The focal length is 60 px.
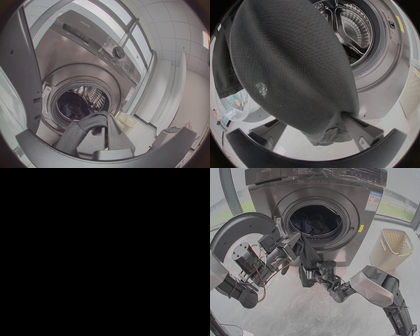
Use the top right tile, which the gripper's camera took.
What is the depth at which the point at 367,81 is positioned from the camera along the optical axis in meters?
0.14

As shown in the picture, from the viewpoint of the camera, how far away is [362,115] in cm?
22.6

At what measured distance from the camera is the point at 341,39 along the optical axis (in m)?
0.30

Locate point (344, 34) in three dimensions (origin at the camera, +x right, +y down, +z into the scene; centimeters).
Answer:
(18.9, -32.0, 27.3)

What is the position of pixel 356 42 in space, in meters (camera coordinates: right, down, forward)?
(0.276, -0.276, 0.276)

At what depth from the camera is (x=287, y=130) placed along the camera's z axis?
0.35 m

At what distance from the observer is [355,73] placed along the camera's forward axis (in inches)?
5.73

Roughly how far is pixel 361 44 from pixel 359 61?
0.26 metres

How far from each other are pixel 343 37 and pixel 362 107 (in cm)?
42.1

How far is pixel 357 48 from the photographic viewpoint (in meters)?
0.29

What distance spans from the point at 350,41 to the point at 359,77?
1.031 feet

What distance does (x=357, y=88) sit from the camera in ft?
0.56

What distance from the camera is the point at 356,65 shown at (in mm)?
168

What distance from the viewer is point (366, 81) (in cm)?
14.3

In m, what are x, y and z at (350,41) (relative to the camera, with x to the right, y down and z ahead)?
(0.234, -0.280, 0.288)
